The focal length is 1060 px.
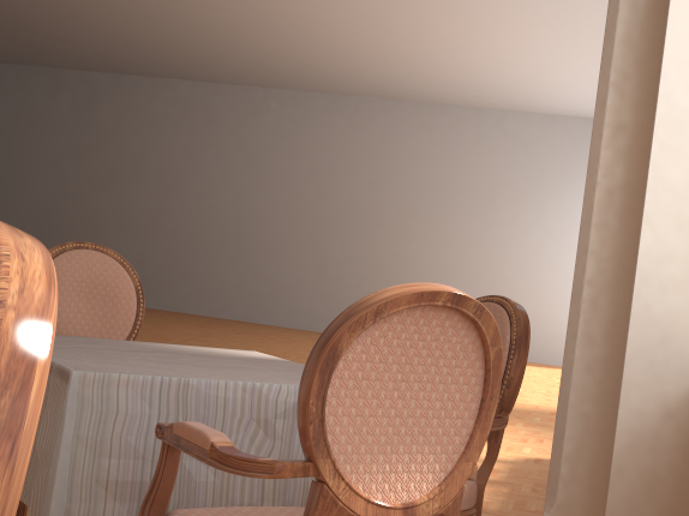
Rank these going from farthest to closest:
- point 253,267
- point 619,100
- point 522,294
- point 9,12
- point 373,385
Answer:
point 253,267 > point 522,294 > point 9,12 > point 619,100 > point 373,385

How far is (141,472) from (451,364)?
700 millimetres

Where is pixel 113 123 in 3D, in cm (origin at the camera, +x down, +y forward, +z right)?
(-237, 1886, -405)

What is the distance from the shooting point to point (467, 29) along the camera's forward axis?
40.6ft

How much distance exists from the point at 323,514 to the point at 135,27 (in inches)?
545

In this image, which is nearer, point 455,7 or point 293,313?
point 455,7

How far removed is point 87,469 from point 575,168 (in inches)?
612

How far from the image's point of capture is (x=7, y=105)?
19.4 meters

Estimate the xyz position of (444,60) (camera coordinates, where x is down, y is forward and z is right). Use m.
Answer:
(-2.64, 14.20, 1.34)

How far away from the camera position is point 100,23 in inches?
585

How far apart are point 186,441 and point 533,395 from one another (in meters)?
9.22

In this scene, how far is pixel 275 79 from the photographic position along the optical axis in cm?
1735

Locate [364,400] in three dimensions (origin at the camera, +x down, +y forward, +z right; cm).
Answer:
(23, 176, 3)

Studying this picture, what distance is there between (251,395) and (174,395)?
6.7 inches

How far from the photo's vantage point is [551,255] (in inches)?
667

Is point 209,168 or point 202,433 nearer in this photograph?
point 202,433

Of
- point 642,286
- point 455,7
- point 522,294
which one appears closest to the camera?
point 642,286

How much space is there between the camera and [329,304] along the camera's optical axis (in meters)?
17.8

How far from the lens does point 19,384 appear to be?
645 mm

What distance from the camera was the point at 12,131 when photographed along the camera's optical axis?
63.4ft

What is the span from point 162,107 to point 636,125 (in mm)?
16569

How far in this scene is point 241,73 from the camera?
17231 millimetres

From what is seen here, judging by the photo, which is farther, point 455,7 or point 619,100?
point 455,7
